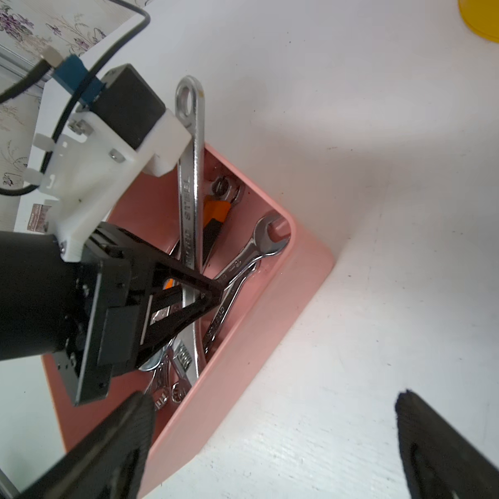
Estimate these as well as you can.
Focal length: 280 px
Q1. where's the long wrench at column 191, row 182 from the tool tip, lateral vertical and depth
I need it in centimetres. Digits only. Count right and down and forward as positive.
A1. -5.1, -4.1, +12.3

Q2. quick check: the smaller tools at column 245, row 264 left or right of the tool tip
A2. left

Q3. how far to the pink box at column 255, row 346 from the fingertips
I need it in centimetres. Digits only.
A3. 9.4

